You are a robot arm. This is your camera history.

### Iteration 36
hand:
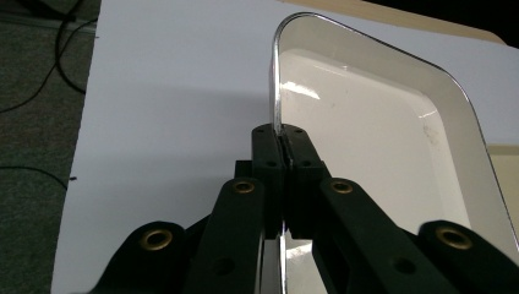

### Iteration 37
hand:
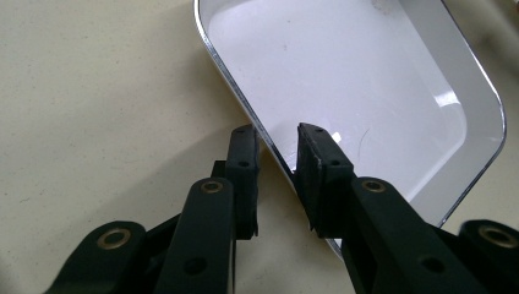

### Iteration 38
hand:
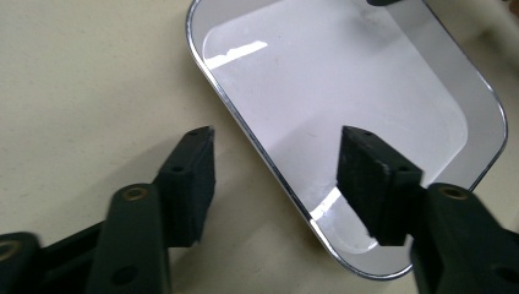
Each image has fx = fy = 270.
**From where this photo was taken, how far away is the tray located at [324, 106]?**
From the viewpoint of this photo, the tray located at [324, 106] is 5.7 inches away.

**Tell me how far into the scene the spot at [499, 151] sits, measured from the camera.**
The distance from the camera to the spot at [499, 151] is 7.1 inches.

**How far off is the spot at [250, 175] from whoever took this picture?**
The distance from the camera to the spot at [250, 175] is 4.7 inches.

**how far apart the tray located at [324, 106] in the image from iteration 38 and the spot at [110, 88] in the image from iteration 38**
The 3D distance between the tray located at [324, 106] in the image from iteration 38 and the spot at [110, 88] in the image from iteration 38 comes to 4.1 inches.

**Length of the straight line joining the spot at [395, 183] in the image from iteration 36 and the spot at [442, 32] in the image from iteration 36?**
Going straight from the spot at [395, 183] in the image from iteration 36 to the spot at [442, 32] in the image from iteration 36 covers 16.8 inches.

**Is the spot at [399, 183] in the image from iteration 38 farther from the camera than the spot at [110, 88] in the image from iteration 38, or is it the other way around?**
Comparing the spot at [399, 183] in the image from iteration 38 with the spot at [110, 88] in the image from iteration 38, the object at greater depth is the spot at [110, 88] in the image from iteration 38.

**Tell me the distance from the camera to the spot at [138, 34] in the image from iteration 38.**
The distance between the lens and the spot at [138, 34] in the image from iteration 38 is 4.8 inches.

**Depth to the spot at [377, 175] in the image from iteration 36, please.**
The depth of the spot at [377, 175] in the image from iteration 36 is 7.2 inches.

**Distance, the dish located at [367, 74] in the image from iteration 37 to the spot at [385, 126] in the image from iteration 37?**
The distance of the dish located at [367, 74] in the image from iteration 37 from the spot at [385, 126] in the image from iteration 37 is about 1.4 inches.

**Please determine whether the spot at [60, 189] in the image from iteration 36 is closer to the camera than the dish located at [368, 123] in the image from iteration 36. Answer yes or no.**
no

